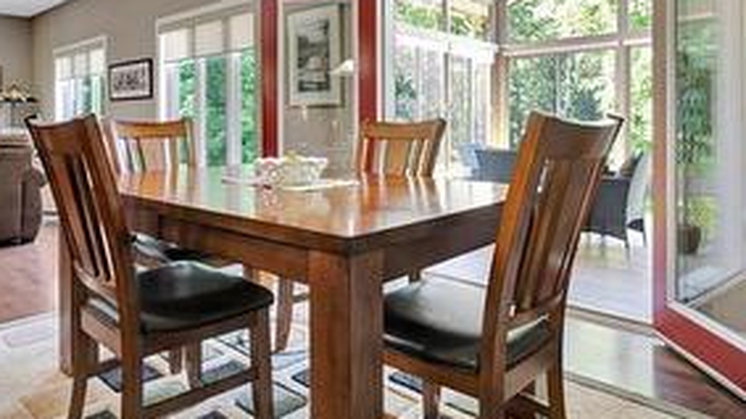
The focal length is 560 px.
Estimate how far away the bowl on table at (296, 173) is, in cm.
179.3
